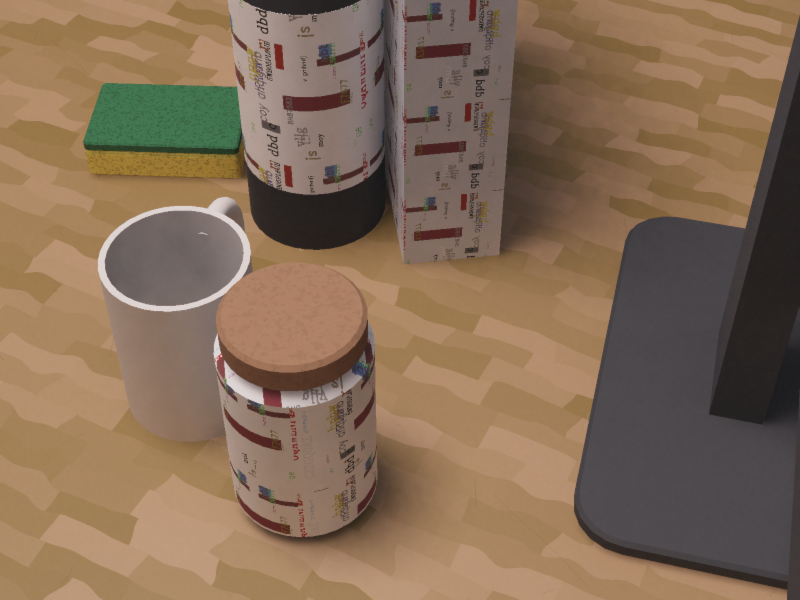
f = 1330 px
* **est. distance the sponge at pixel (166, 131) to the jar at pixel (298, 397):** 283 millimetres
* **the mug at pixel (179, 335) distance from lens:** 576 millimetres
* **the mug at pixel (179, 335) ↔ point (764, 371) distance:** 262 millimetres
